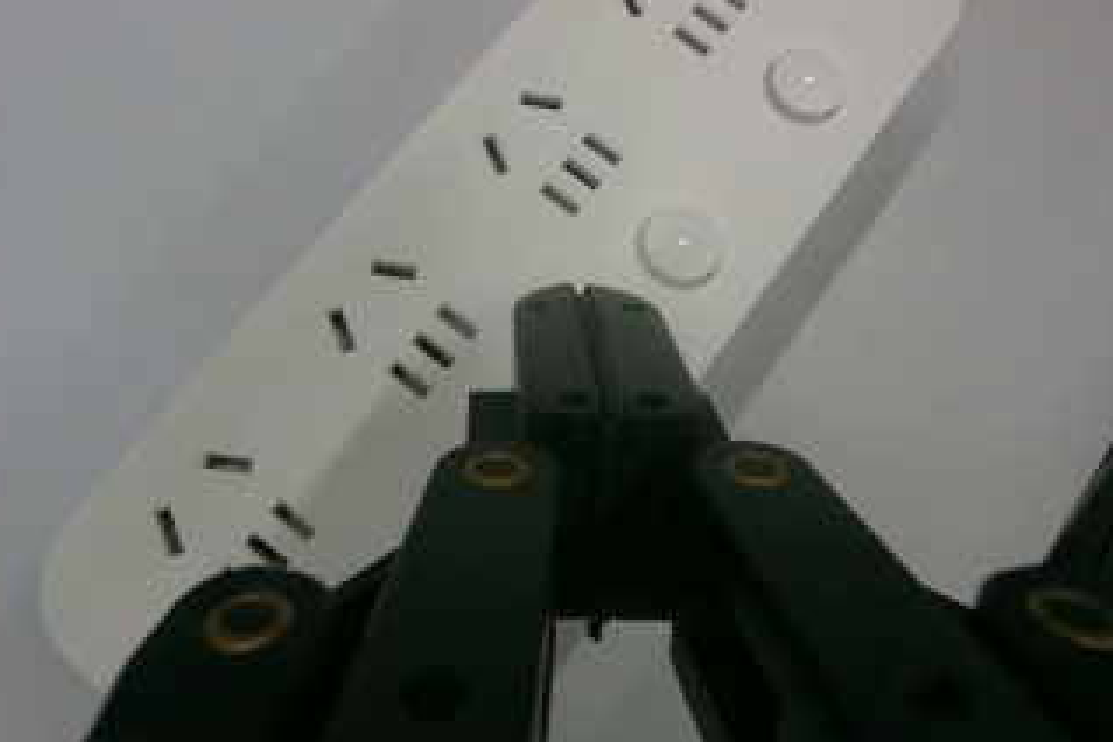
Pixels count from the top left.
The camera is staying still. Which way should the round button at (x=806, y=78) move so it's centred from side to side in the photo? left
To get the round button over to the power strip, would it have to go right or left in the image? left
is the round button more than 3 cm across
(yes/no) no
